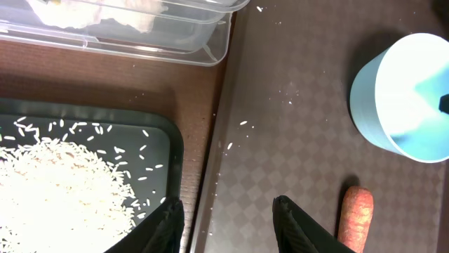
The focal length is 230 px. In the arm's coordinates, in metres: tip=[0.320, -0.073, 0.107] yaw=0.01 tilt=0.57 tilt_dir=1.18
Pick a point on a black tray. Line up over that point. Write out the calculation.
Black tray: at (163, 152)
Where the gripper would land: (194, 171)
Gap right in the image ≈ -0.028 m
Gap up in the image ≈ 0.017 m
Image right, in the arm's axes = (cos(yaw), sin(yaw)) = (cos(0.01), sin(0.01)) = (1.000, 0.010)
Image up, in the arm's axes = (-sin(yaw), cos(yaw)) = (-0.010, 1.000)
Move = gap right × image right + gap up × image up = -0.028 × (1.000, 0.010) + 0.017 × (-0.010, 1.000) = (-0.028, 0.017) m
New position = tip + move = (0.320, -0.073) + (-0.028, 0.017) = (0.292, -0.056) m
Distance to move = √((-0.028)² + 0.017²) = 0.033 m
Lined up already (within 0.02 m)? 0.033 ≥ 0.02, so no
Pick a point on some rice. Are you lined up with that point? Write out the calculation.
Rice: at (61, 189)
Where the gripper would land: (194, 171)
Gap right in the image ≈ -0.106 m
Gap up in the image ≈ -0.012 m
Image right, in the arm's axes = (cos(yaw), sin(yaw)) = (cos(0.01), sin(0.01)) = (1.000, 0.010)
Image up, in the arm's axes = (-sin(yaw), cos(yaw)) = (-0.010, 1.000)
Move = gap right × image right + gap up × image up = -0.106 × (1.000, 0.010) + (-0.012) × (-0.010, 1.000) = (-0.106, -0.013) m
New position = tip + move = (0.320, -0.073) + (-0.106, -0.013) = (0.214, -0.086) m
Distance to move = √((-0.106)² + (-0.013)²) = 0.107 m
Lined up (within 0.02 m)? 0.107 ≥ 0.02, so no
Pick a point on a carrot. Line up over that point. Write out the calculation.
Carrot: at (358, 206)
Where the gripper would land: (194, 171)
Gap right in the image ≈ 0.155 m
Gap up in the image ≈ -0.035 m
Image right, in the arm's axes = (cos(yaw), sin(yaw)) = (cos(0.01), sin(0.01)) = (1.000, 0.010)
Image up, in the arm's axes = (-sin(yaw), cos(yaw)) = (-0.010, 1.000)
Move = gap right × image right + gap up × image up = 0.155 × (1.000, 0.010) + (-0.035) × (-0.010, 1.000) = (0.155, -0.033) m
New position = tip + move = (0.320, -0.073) + (0.155, -0.033) = (0.475, -0.106) m
Distance to move = √(0.155² + (-0.033)²) = 0.158 m
Lined up already (within 0.02 m)? 0.158 ≥ 0.02, so no
